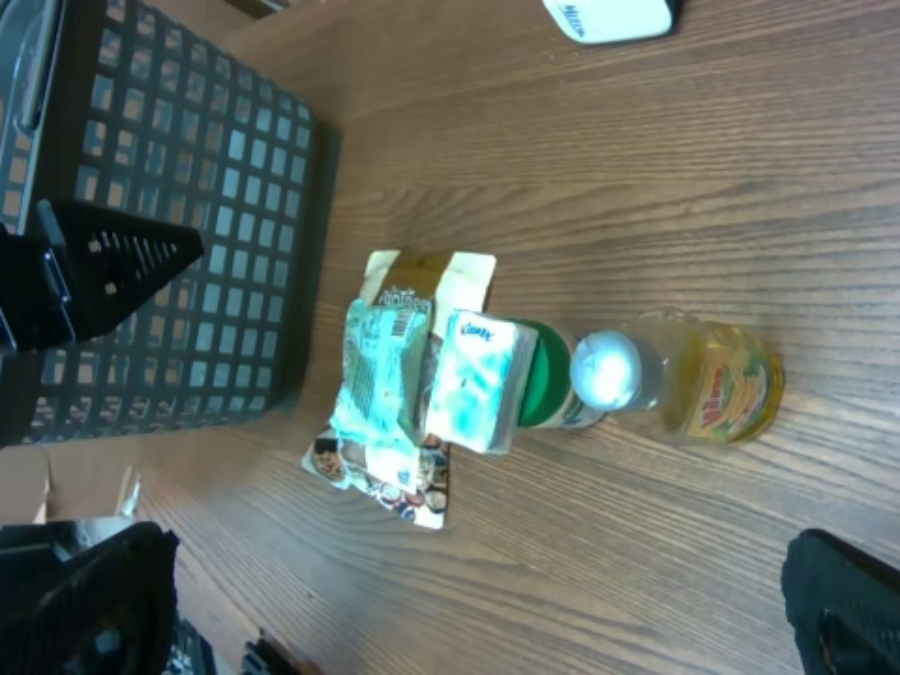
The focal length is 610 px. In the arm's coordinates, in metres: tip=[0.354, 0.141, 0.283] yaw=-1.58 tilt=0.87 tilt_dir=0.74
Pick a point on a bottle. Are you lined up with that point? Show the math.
Bottle: pixel (707, 375)
Where the gripper would land if lowered vertically: (842, 474)
Gap right in the image ≈ -0.031 m
Gap up in the image ≈ 0.045 m
Image right, in the arm's axes = (cos(yaw), sin(yaw)) = (cos(-1.58), sin(-1.58)) = (-0.009, -1.000)
Image up, in the arm's axes = (-sin(yaw), cos(yaw)) = (1.000, -0.009)
Move = gap right × image right + gap up × image up = -0.031 × (-0.009, -1.000) + 0.045 × (1.000, -0.009) = (0.045, 0.031) m
Goal = tip + move = (0.354, 0.141) + (0.045, 0.031) = (0.399, 0.172) m
Length of the move = √(0.045² + 0.031²) = 0.055 m
Lined up (within 0.02 m)? 0.055 ≥ 0.02, so no
